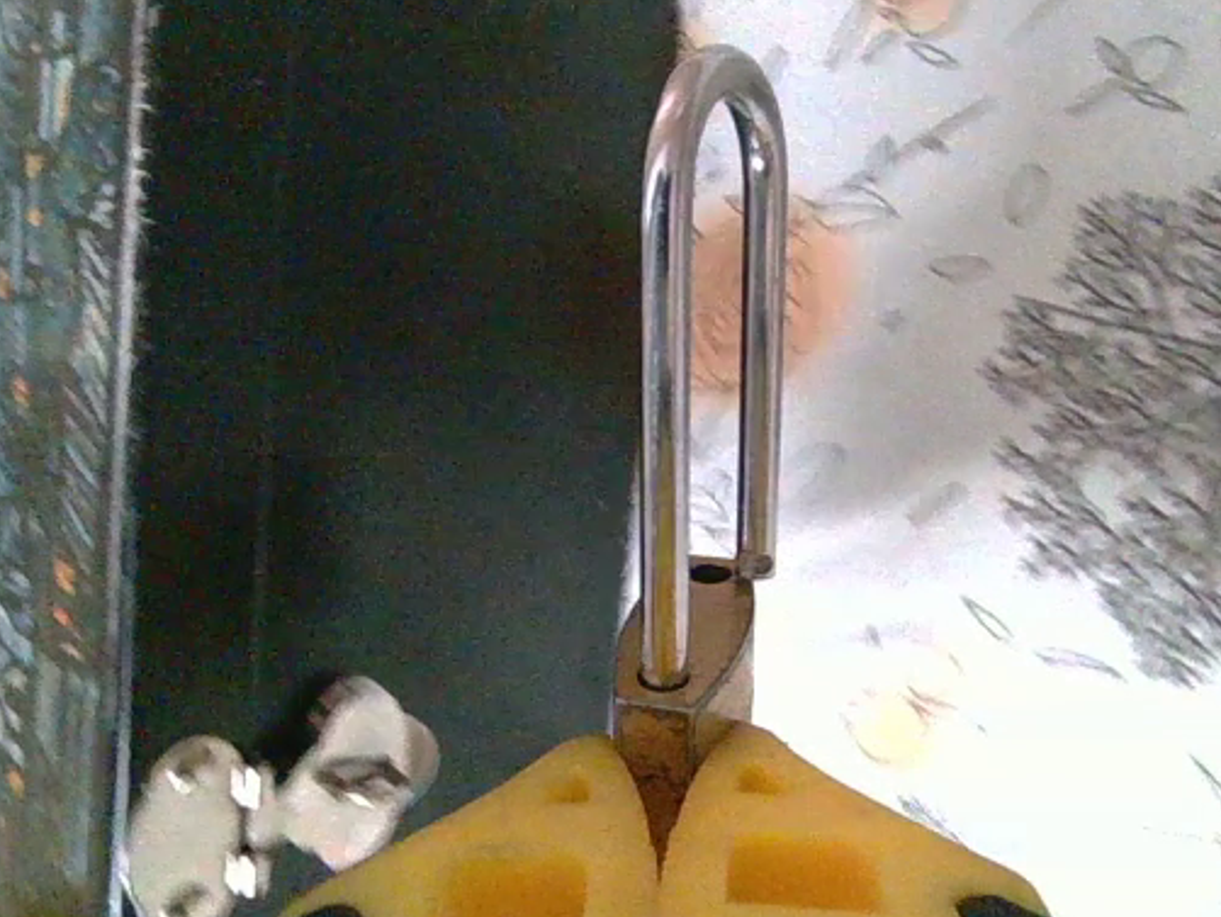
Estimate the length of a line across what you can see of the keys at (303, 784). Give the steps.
Physical span ≈ 3.5 cm
Endpoints: (121, 877), (421, 725)
Span in pixels = √((421 − 121)² + (877 − 725)²) = 336 px
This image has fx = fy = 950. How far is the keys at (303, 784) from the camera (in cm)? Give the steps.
Distance from the camera = focal length × physical span ÷ span in pixels = 950 × 3.5 ÷ 336 = 9.9 cm
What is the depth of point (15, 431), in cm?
10.7
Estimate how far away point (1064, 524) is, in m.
0.121
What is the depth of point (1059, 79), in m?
0.120
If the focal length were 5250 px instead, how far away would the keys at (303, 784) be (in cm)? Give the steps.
Distance from the camera = focal length × physical span ÷ span in pixels = 5250 × 3.5 ÷ 336 = 54.7 cm
